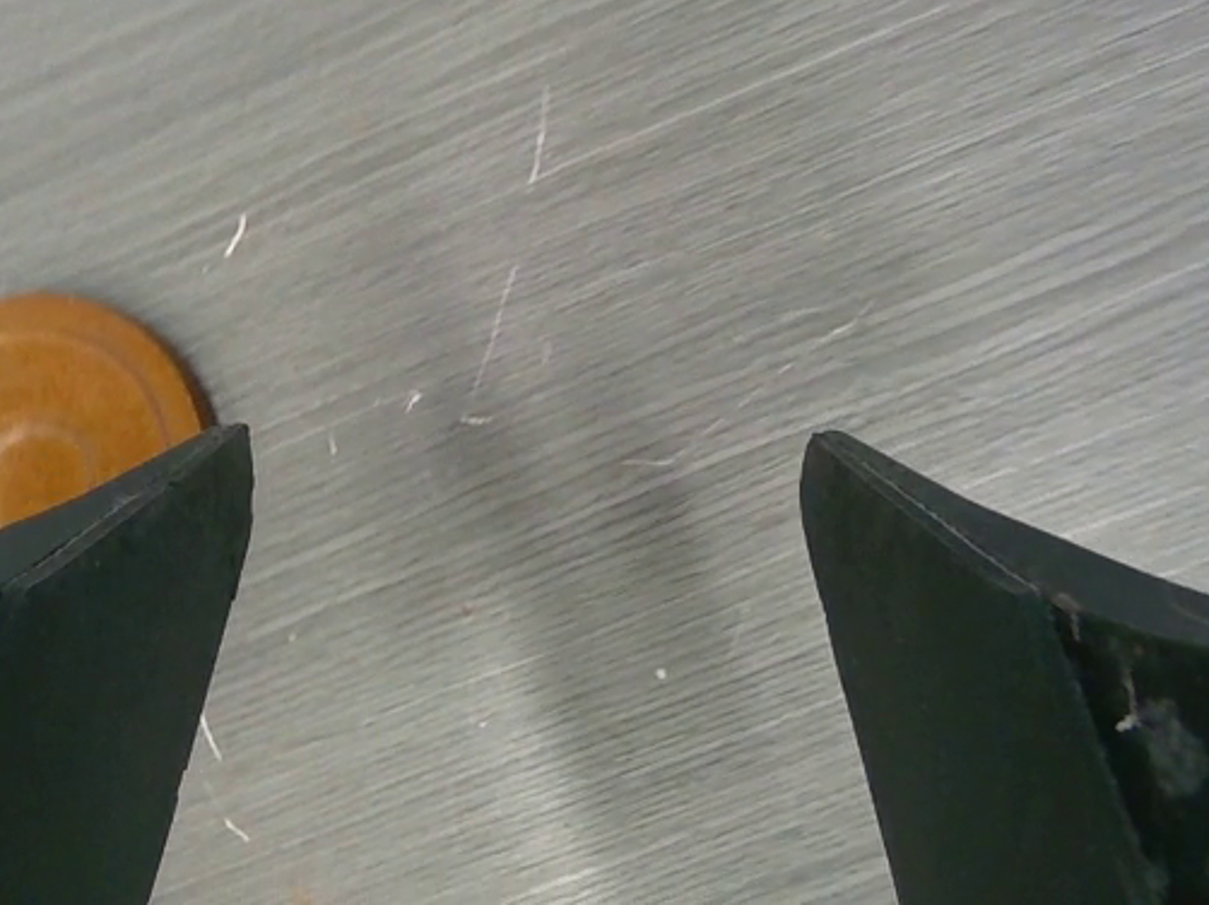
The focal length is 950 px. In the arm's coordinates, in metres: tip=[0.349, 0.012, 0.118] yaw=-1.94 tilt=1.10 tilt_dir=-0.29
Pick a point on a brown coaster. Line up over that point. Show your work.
Brown coaster: at (32, 398)
Going straight down, the gripper lands at: (585, 490)
Gap right in the picture ≈ -0.155 m
Gap up in the picture ≈ 0.026 m
Picture right, in the arm's axes = (cos(yaw), sin(yaw)) = (cos(-1.94), sin(-1.94)) = (-0.361, -0.933)
Picture up, in the arm's axes = (-sin(yaw), cos(yaw)) = (0.933, -0.361)
Move = gap right × picture right + gap up × picture up = -0.155 × (-0.361, -0.933) + 0.026 × (0.933, -0.361) = (0.080, 0.135) m
New position = tip + move = (0.349, 0.012) + (0.080, 0.135) = (0.429, 0.147) m
Length of the move = √(0.080² + 0.135²) = 0.157 m
Lined up already (within 0.02 m)? 0.157 ≥ 0.02, so no
